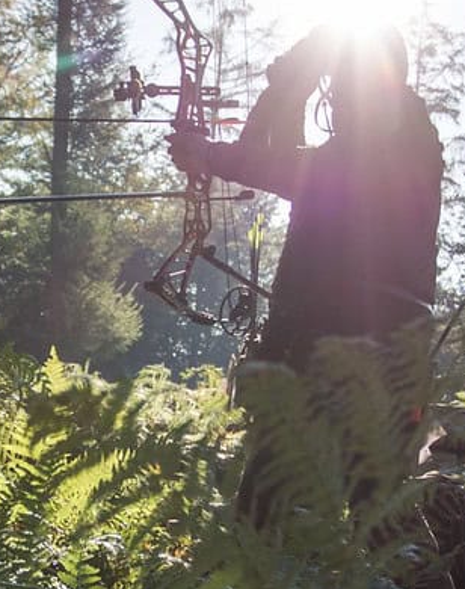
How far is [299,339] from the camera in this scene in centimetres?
224

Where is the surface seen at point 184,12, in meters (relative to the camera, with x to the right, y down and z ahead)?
(-0.38, -2.22, 6.19)

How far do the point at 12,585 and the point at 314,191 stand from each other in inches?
67.6

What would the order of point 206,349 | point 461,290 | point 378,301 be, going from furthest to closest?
1. point 206,349
2. point 461,290
3. point 378,301

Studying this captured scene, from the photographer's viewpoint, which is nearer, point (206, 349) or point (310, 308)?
point (310, 308)

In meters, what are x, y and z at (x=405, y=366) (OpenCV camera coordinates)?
(0.18, 0.08, 0.86)

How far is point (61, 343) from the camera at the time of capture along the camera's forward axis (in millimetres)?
23433

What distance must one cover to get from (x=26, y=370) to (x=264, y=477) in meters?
0.52

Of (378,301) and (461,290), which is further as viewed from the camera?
(461,290)

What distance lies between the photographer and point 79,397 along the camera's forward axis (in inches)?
40.3

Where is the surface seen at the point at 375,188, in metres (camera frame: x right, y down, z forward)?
(0.42, -0.32, 2.36)

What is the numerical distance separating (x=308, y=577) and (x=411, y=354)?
0.33 m

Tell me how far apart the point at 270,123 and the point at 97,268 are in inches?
914

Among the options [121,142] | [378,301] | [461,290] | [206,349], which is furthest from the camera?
[206,349]

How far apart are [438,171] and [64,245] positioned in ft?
67.9

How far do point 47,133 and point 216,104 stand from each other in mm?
21946

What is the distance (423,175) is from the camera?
246cm

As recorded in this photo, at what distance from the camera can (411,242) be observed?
2.37m

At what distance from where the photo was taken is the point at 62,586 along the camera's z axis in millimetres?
1069

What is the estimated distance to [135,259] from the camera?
4010 cm

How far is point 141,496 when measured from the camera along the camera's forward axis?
3.08ft

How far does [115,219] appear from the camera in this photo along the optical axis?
27784mm

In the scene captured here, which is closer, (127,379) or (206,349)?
(127,379)
